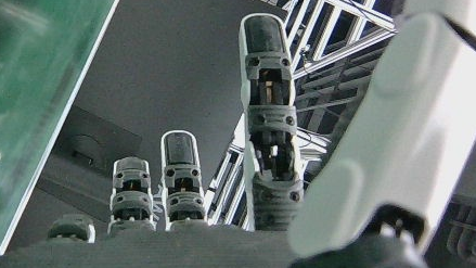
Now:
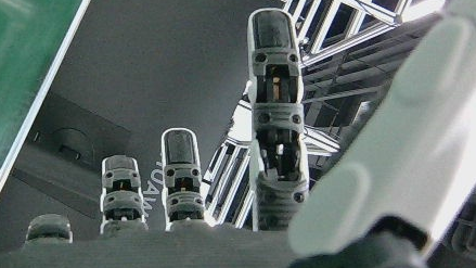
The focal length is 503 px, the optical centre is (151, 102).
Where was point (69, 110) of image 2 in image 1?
[85, 118]
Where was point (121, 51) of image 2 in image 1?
[131, 61]
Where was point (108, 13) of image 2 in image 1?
[118, 25]
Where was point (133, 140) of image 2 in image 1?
[144, 145]
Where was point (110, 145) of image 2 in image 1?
[122, 151]
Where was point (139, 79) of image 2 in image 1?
[148, 87]
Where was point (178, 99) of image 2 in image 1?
[186, 106]
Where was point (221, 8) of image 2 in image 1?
[226, 18]
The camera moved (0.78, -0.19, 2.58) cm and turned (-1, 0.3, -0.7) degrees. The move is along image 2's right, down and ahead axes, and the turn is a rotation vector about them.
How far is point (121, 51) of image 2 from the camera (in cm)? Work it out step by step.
Same point in image 1: (131, 61)
Lens distortion: small
Without the rotation = (131, 61) rotated by (1, -0.3, 0.7) degrees = (129, 52)
Disparity in x = 129 - 121 = 8 px, too small to triangulate
Depth by eye ~ 58.4 cm
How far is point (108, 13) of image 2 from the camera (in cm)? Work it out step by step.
Same point in image 1: (118, 25)
Lens distortion: small
Without the rotation = (118, 25) rotated by (1, -0.3, 0.7) degrees = (116, 16)
Disparity in x = 116 - 108 = 8 px, too small to triangulate
Depth by eye ~ 58.1 cm
